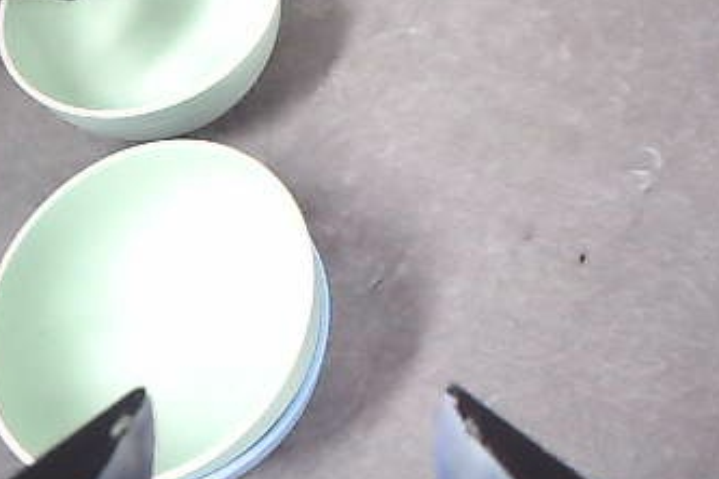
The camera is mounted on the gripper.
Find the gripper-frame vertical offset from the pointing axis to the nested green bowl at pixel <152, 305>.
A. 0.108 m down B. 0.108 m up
A.
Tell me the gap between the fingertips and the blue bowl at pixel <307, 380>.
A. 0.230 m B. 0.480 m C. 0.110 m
A.
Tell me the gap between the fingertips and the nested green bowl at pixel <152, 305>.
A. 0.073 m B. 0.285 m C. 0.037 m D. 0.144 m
B.
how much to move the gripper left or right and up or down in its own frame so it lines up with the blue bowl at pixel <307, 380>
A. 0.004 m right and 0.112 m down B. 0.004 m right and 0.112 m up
A.
